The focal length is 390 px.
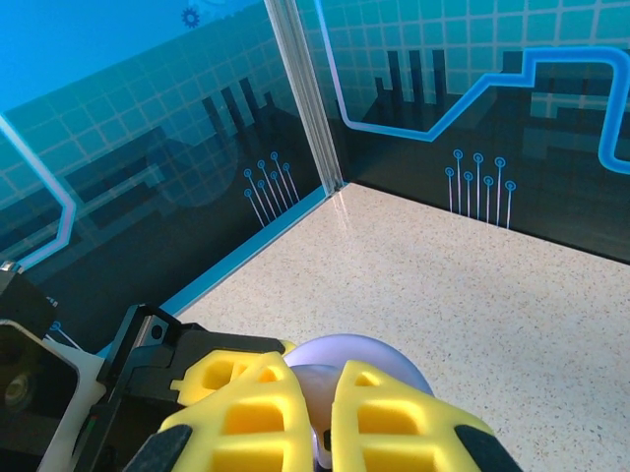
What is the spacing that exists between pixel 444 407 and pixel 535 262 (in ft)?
2.010

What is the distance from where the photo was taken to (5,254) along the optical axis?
579 millimetres

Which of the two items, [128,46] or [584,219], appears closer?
[584,219]

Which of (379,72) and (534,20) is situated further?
(379,72)

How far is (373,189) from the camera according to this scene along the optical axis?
87.2 centimetres

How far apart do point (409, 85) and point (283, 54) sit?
276mm

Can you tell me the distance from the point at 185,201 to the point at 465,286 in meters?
0.526

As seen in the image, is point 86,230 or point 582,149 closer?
point 582,149

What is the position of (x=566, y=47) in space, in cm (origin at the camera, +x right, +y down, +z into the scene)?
(29.8, -23.0, 45.5)

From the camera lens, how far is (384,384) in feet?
0.254

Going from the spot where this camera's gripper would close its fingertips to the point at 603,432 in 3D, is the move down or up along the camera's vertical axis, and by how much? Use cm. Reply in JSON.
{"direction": "down", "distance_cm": 16.7}

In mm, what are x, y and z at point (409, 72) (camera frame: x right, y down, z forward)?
(153, -278, 635)

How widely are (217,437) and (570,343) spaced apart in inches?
21.58

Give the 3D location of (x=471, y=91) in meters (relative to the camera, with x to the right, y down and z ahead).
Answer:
(0.232, -0.222, 0.574)

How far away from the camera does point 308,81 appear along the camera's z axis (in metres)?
0.808

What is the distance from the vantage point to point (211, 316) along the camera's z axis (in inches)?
27.44

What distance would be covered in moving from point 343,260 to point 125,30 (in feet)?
1.691

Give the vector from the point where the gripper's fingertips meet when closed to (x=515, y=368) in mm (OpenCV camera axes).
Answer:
(246, 125, 383)

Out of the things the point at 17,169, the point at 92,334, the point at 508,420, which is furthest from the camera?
the point at 92,334

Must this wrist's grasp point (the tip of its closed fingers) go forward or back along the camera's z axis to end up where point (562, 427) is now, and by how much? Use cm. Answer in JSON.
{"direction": "forward", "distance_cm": 32.0}

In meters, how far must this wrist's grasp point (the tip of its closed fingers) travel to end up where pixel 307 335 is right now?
0.524

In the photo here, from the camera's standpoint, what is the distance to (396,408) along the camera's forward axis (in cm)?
7.1

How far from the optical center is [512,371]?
0.474 meters

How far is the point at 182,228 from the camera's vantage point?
757 mm

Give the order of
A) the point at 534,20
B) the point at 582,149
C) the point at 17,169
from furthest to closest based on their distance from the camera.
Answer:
the point at 17,169 > the point at 582,149 > the point at 534,20

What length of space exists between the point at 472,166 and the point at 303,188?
1.337 feet

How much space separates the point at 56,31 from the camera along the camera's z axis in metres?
0.538
